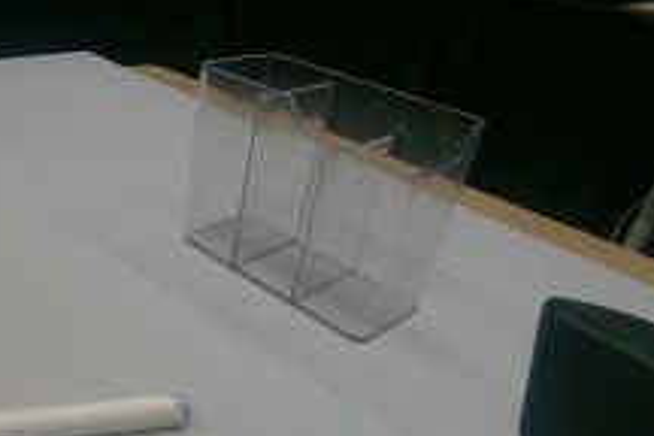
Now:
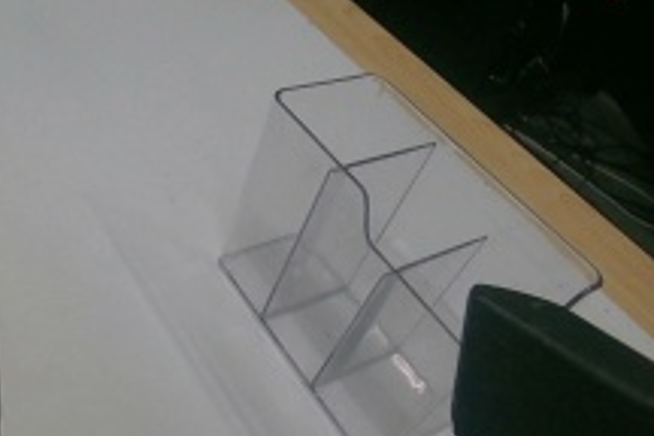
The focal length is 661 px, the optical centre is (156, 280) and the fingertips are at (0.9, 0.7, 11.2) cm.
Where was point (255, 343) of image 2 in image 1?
[235, 285]
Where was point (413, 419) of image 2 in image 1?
[388, 310]
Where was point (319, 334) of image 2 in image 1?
[286, 270]
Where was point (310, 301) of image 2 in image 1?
[270, 251]
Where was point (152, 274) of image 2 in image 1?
[129, 254]
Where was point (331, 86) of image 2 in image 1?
[243, 61]
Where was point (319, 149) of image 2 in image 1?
[249, 85]
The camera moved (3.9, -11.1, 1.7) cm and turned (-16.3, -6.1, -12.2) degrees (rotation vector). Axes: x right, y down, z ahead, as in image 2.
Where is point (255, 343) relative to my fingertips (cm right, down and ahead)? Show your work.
In image 1: (235, 285)
Lens distortion: small
Corrected for the turn = (235, 285) rotated by (16.3, 6.1, 12.2) degrees = (329, 117)
Disparity in y = 117 − 343 = -226 px
Pixels from centre = 117 − 280 = -163 px
Depth = (focal length × move down − pixels from centre × move ahead) ÷ disparity = (661 × (-11.1) − (-163) × 1.7) ÷ (-226) = (-7337.1 − (-277.1)) ÷ (-226) = -7060 ÷ (-226) = 31.2 cm
Right of the camera = (x − centre x) × depth ÷ focal length = (255 − 156) × 31.2 ÷ 661 = 4.7 cm
Down from the camera = (y − centre y) × depth ÷ focal length = (343 − 280) × 31.2 ÷ 661 = 3.0 cm
From the fingertips = (right, down, depth) − fingertips = (4.7, 3.0, 31.2) − (0.9, 0.7, 11.2) = (3.8, 2.3, 20.0) cm
Is that point where the fingertips would close? no
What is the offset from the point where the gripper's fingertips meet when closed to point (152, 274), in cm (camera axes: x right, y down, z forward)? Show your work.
In image 1: (129, 254)
Lens distortion: small
Corrected for the turn = (129, 254) rotated by (16.3, 6.1, 12.2) degrees = (227, 61)
Disparity in y = 61 − 274 = -213 px
Pixels from centre = 61 − 280 = -219 px
Depth = (focal length × move down − pixels from centre × move ahead) ÷ disparity = (661 × (-11.1) − (-219) × 1.7) ÷ (-213) = (-7337.1 − (-372.3)) ÷ (-213) = -6964.8 ÷ (-213) = 32.7 cm
Right of the camera = (x − centre x) × depth ÷ focal length = (152 − 156) × 32.7 ÷ 661 = -0.2 cm
Down from the camera = (y − centre y) × depth ÷ focal length = (274 − 280) × 32.7 ÷ 661 = -0.3 cm
From the fingertips = (right, down, depth) − fingertips = (-0.2, -0.3, 32.7) − (0.9, 0.7, 11.2) = (-1.1, -1.0, 21.5) cm
Is that point where the fingertips would close? no
